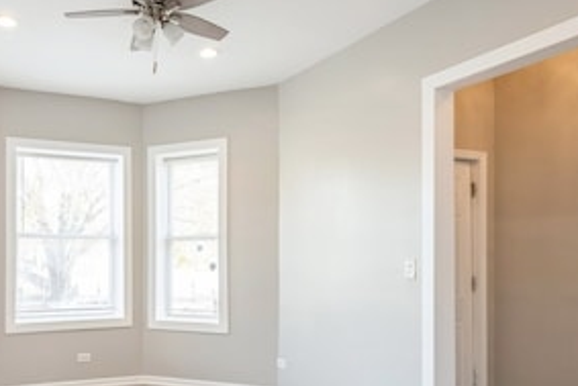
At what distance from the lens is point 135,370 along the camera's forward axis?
4.76 meters

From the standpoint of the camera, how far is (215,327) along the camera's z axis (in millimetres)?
4753

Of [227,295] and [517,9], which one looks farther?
[227,295]

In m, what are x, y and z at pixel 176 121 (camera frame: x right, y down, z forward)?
(-1.16, -0.71, 5.07)

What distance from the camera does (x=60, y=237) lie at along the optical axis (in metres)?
4.54

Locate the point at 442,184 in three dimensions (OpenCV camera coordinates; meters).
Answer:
(0.87, -0.02, 3.54)

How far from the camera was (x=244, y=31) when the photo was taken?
3775 mm

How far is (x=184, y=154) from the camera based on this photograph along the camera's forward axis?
5051 millimetres

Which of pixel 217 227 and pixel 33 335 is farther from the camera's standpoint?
pixel 217 227

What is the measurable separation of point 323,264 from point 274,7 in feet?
6.52

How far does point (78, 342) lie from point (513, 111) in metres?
4.21

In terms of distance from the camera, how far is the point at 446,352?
3.41 meters

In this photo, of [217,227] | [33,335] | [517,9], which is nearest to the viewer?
[517,9]

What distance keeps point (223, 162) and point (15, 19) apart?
2303mm

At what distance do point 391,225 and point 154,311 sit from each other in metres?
2.47

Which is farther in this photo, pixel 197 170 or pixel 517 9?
pixel 197 170

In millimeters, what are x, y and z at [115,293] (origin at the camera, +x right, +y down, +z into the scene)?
(-1772, 1011, 4821)

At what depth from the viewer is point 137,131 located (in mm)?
5062

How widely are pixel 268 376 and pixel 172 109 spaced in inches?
110

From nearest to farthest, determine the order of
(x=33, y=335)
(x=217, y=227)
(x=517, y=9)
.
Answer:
(x=517, y=9)
(x=33, y=335)
(x=217, y=227)

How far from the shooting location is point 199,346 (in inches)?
188

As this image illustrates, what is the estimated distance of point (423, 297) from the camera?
11.4 ft

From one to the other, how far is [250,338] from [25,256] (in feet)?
7.54
